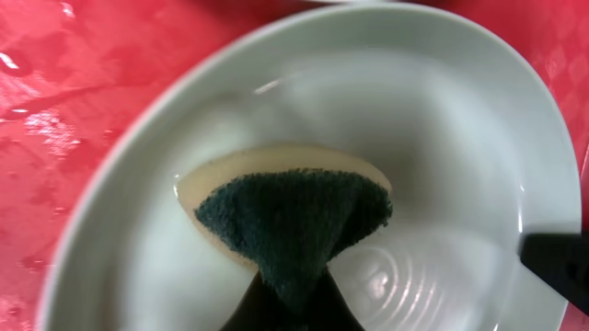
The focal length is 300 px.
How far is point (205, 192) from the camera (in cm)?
8.4
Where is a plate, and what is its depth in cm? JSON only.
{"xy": [385, 82], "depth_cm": 9.8}
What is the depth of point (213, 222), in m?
0.079
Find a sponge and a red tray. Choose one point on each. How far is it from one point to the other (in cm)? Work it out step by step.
Sponge: pixel (287, 201), depth ~ 7.2 cm
Red tray: pixel (95, 53), depth ~ 7.4 cm
Gap across the image ~ 6.1 cm
Depth gap = 7.4 - 7.2 = 0.2 cm
Straight-line distance = sqrt(gap across the image**2 + depth gap**2) = sqrt(6.1**2 + 0.2**2) = 6.1 cm
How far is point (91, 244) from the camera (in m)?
0.079
